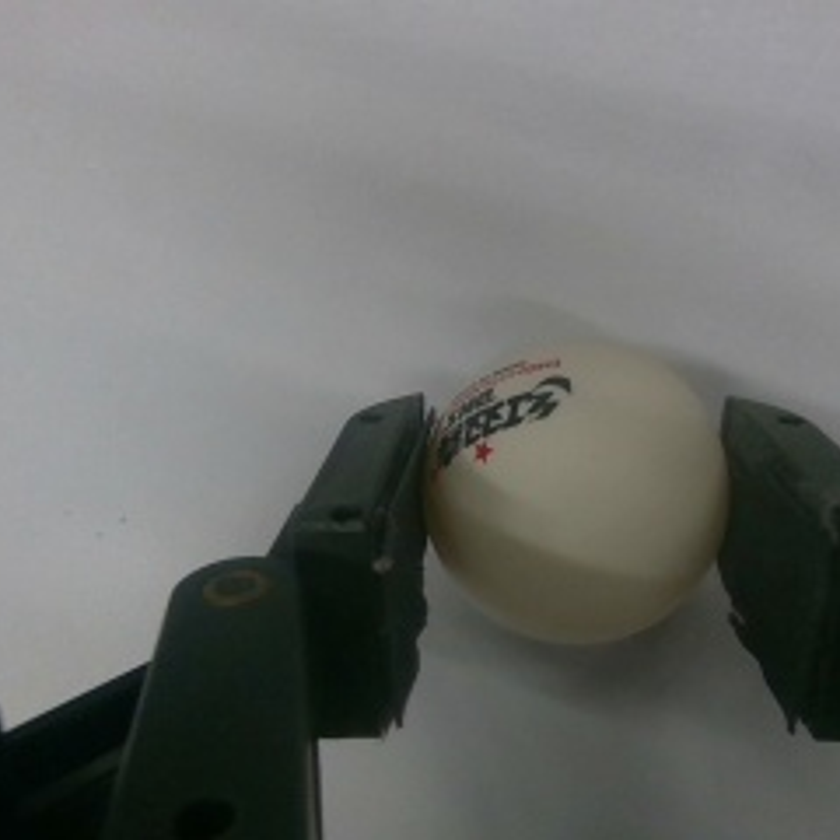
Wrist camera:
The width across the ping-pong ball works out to 3.3 centimetres.
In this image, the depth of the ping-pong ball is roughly 7.5 centimetres.
